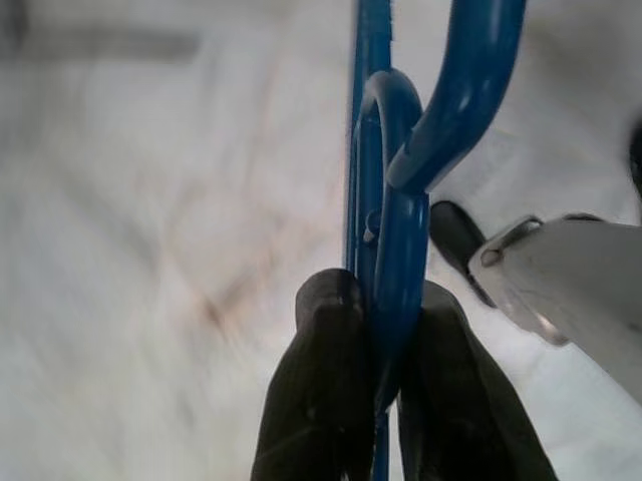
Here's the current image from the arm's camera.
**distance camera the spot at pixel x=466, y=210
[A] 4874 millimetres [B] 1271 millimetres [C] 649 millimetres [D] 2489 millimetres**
C

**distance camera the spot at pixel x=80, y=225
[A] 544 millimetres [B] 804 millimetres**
B

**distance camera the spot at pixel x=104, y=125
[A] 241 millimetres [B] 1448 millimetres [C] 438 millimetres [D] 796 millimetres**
D

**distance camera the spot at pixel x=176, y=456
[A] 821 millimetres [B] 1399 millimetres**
A

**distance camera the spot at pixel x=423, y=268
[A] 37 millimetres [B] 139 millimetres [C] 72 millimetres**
C

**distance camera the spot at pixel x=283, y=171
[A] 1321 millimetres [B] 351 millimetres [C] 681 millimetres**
C

